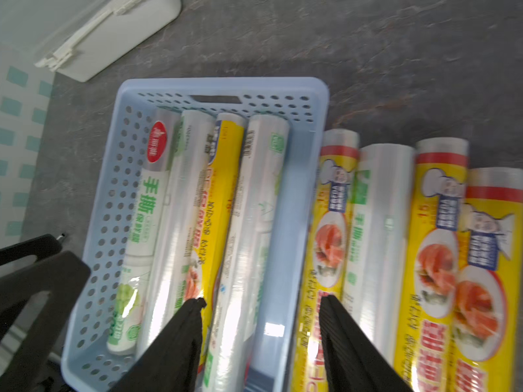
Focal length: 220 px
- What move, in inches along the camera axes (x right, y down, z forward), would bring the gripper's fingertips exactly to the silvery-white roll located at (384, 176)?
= (4.5, -2.5, 4.2)
